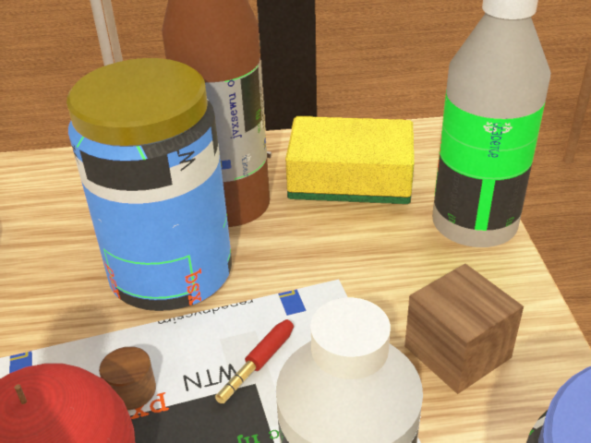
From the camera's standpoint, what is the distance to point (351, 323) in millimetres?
274

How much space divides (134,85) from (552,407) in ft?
0.906

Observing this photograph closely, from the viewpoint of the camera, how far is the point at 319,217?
1.709 ft

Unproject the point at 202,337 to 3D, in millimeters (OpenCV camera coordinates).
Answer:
(-56, 70, 435)

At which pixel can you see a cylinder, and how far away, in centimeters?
[129,376], 38.5 centimeters

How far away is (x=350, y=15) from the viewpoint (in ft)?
9.057

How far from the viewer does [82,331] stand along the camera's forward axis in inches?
17.40

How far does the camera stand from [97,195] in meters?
0.399

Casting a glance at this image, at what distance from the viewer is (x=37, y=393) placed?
1.029ft

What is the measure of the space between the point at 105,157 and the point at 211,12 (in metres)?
0.112

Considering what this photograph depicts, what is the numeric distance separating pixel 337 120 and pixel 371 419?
0.317m

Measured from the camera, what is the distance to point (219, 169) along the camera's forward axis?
42.3cm

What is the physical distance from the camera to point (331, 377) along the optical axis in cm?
27.4

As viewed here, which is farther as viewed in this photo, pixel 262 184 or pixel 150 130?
pixel 262 184

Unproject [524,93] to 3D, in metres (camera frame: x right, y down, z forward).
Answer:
(0.132, -0.074, 0.417)

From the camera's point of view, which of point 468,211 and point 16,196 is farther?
point 16,196

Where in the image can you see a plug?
(258, 357)

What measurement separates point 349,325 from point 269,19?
1733mm

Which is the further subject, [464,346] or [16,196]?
[16,196]
